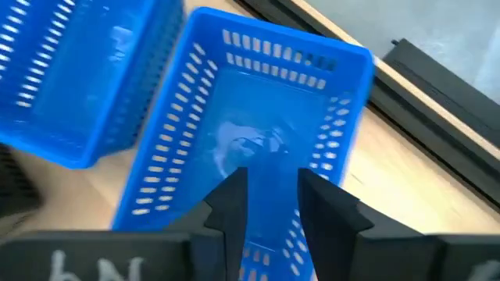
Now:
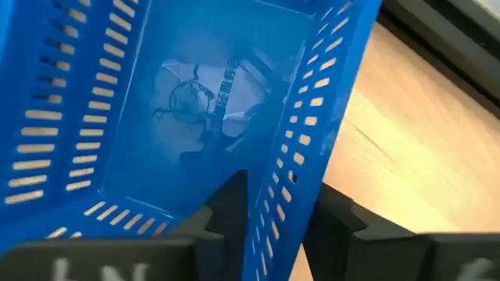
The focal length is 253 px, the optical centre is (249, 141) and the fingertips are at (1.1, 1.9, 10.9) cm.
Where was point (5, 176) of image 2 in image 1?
[135, 196]
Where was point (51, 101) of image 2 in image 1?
[161, 150]
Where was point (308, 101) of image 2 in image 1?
[325, 154]
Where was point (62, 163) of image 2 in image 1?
[158, 190]
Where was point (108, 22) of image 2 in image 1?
[198, 92]
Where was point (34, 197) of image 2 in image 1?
[144, 212]
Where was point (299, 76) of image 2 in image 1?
[314, 138]
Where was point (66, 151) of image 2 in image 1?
[162, 183]
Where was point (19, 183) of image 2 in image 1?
[139, 201]
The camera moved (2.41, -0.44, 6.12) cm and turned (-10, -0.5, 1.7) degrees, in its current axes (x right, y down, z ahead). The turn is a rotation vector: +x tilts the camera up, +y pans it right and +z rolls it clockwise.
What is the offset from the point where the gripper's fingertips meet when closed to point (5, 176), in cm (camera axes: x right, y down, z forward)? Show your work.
Same point in image 1: (135, 196)
Lens distortion: small
Corrected for the turn = (135, 196) rotated by (10, 0.5, -1.7) degrees = (141, 154)
Parallax in x = 141 − 5 = 136 px
Pixels from centre = 141 − 249 = -108 px
Depth = (focal length × move right − pixels from centre × move ahead) ÷ parallax = (253 × 2.41 − (-108) × 6.12) ÷ 136 = (609.73 − (-660.96)) ÷ 136 = 1270.69 ÷ 136 = 9.3 cm
Right of the camera = (x − centre x) × depth ÷ focal length = (5 − 249) × 9.3 ÷ 253 = -9.0 cm
Down from the camera = (y − centre y) × depth ÷ focal length = (176 − 141) × 9.3 ÷ 253 = 1.3 cm
Offset = (right, down, depth) − fingertips = (-9.0, 1.3, 9.3) − (1.1, 1.9, 10.9) = (-10.1, -0.6, -1.6) cm
Between the fingers? no
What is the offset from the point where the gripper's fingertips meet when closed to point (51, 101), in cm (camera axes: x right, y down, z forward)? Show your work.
Same point in image 1: (161, 150)
Lens distortion: small
Corrected for the turn = (161, 150) rotated by (10, 0.5, -1.7) degrees = (162, 108)
Parallax in x = 162 − 51 = 111 px
Pixels from centre = 162 − 249 = -87 px
Depth = (focal length × move right − pixels from centre × move ahead) ÷ parallax = (253 × 2.41 − (-87) × 6.12) ÷ 111 = (609.73 − (-532.44)) ÷ 111 = 1142.17 ÷ 111 = 10.3 cm
Right of the camera = (x − centre x) × depth ÷ focal length = (51 − 249) × 10.3 ÷ 253 = -8.1 cm
Down from the camera = (y − centre y) × depth ÷ focal length = (101 − 141) × 10.3 ÷ 253 = -1.6 cm
Offset = (right, down, depth) − fingertips = (-8.1, -1.6, 10.3) − (1.1, 1.9, 10.9) = (-9.2, -3.5, -0.6) cm
Between the fingers? no
